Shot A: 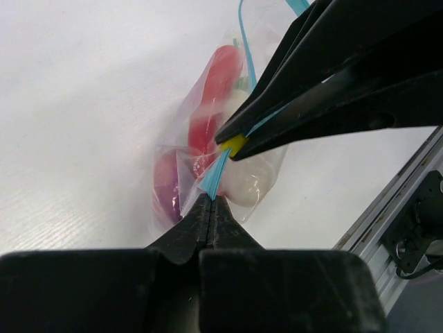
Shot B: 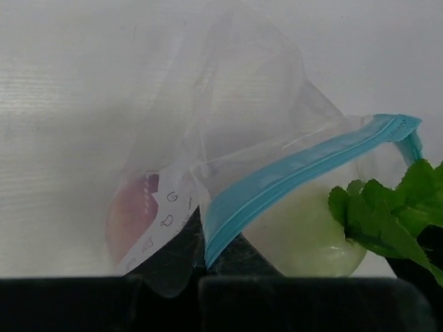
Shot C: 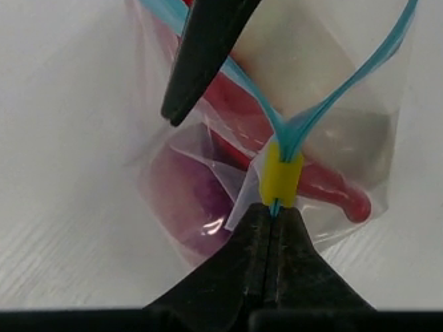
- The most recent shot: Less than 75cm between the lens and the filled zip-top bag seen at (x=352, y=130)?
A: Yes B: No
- A: Yes
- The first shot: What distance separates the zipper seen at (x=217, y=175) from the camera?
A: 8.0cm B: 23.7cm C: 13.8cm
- C: 13.8cm
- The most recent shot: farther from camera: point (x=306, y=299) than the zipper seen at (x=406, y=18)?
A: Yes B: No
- B: No
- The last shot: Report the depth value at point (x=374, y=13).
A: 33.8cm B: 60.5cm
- A: 33.8cm
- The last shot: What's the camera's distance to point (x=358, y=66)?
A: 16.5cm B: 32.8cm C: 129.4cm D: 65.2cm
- B: 32.8cm
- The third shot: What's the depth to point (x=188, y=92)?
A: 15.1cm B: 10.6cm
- B: 10.6cm
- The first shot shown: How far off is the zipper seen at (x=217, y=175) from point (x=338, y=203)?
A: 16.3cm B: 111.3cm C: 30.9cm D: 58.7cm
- C: 30.9cm
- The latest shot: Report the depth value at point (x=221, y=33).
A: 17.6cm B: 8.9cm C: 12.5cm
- B: 8.9cm
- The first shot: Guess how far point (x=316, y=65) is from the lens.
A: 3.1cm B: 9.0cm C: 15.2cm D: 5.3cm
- B: 9.0cm
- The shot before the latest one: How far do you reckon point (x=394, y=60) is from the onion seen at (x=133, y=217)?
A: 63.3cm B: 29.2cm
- B: 29.2cm
